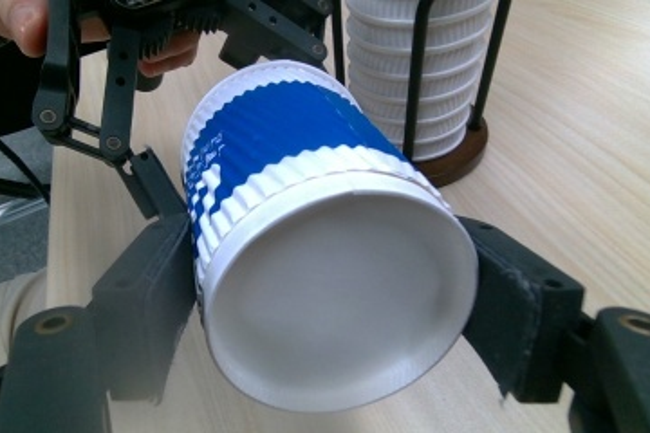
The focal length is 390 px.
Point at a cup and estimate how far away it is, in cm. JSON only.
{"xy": [336, 264], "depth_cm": 7.4}
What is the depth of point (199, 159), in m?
0.092
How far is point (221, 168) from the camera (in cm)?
8.1
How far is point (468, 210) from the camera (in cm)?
24.3
